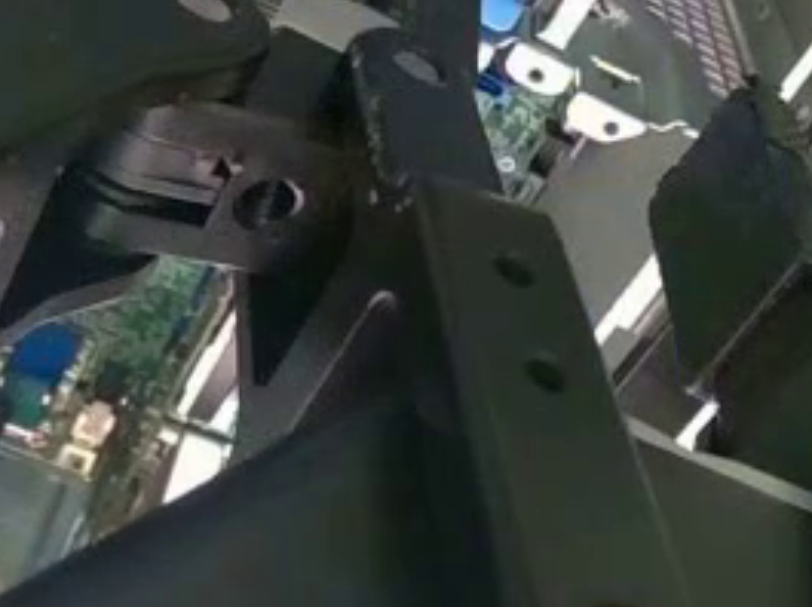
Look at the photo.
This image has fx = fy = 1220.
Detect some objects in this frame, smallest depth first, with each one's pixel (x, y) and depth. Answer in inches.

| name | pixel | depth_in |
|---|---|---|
| green circuit board | [516, 121] | 15.5 |
| green circuit board | [148, 341] | 17.5 |

